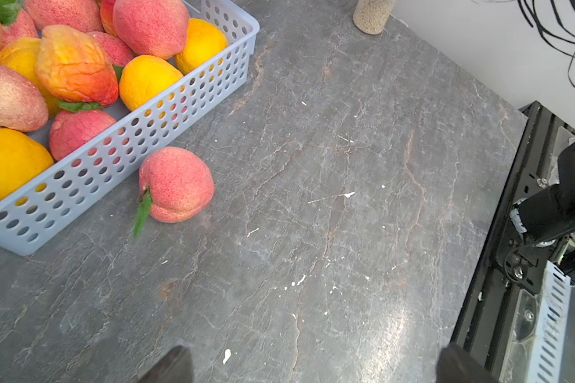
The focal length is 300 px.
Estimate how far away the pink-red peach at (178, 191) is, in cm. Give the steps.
Actual span: about 6.8 cm
Edges: (161, 149), (190, 217)
Span in pixels = sqrt((190 - 161)^2 + (217 - 149)^2) = 74 px
Depth = focal length * actual span / span in pixels = 300 * 6.8 / 74 = 27.6 cm
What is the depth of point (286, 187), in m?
0.371
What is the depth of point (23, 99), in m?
0.246
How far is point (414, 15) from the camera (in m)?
0.651
